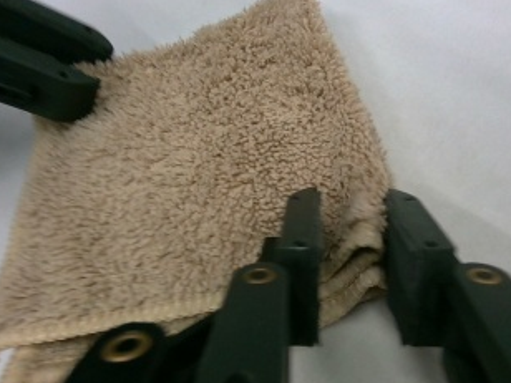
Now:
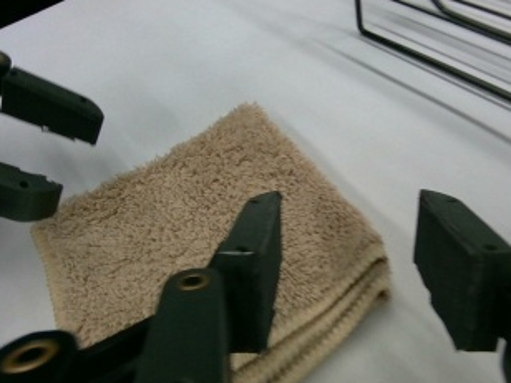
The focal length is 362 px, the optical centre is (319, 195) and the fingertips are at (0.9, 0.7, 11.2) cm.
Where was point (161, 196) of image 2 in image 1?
[167, 85]
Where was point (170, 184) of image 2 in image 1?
[181, 74]
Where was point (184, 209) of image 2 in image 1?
[184, 108]
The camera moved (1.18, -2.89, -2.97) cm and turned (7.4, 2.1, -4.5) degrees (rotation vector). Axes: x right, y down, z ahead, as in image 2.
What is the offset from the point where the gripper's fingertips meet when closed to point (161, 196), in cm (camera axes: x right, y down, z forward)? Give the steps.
Same point in image 1: (167, 85)
Lens distortion: small
Corrected for the turn = (167, 85) rotated by (-7.4, -2.1, 4.5) degrees = (164, 121)
Parallax in y = 121 - 196 = -75 px
Pixels from centre = 121 - 195 = -74 px
Depth = (focal length · move down - pixels from centre · move ahead) / parallax = (362 · (-2.89) - (-74) · (-2.97)) / (-75) = (-1046.18 - 219.78) / (-75) = -1265.96 / (-75) = 16.9 cm
Right of the camera = (x - centre x) · depth / focal length = (161 - 319) · 16.9 / 362 = -7.4 cm
Down from the camera = (y - centre y) · depth / focal length = (196 - 195) · 16.9 / 362 = 0.0 cm
Offset = (right, down, depth) - fingertips = (-7.4, 0.0, 16.9) - (0.9, 0.7, 11.2) = (-8.3, -0.7, 5.7) cm
Would the fingertips close on that exact spot? no
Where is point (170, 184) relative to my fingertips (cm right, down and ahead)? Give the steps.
Same point in image 1: (181, 74)
Lens distortion: small
Corrected for the turn = (181, 74) rotated by (-7.4, -2.1, 4.5) degrees = (179, 112)
Parallax in y = 112 - 184 = -72 px
Pixels from centre = 112 - 195 = -83 px
Depth = (focal length · move down - pixels from centre · move ahead) / parallax = (362 · (-2.89) - (-83) · (-2.97)) / (-72) = (-1046.18 - 246.51) / (-72) = -1292.69 / (-72) = 18.0 cm
Right of the camera = (x - centre x) · depth / focal length = (170 - 319) · 18.0 / 362 = -7.4 cm
Down from the camera = (y - centre y) · depth / focal length = (184 - 195) · 18.0 / 362 = -0.5 cm
Offset = (right, down, depth) - fingertips = (-7.4, -0.5, 18.0) - (0.9, 0.7, 11.2) = (-8.3, -1.2, 6.8) cm
Would the fingertips close on that exact spot? no
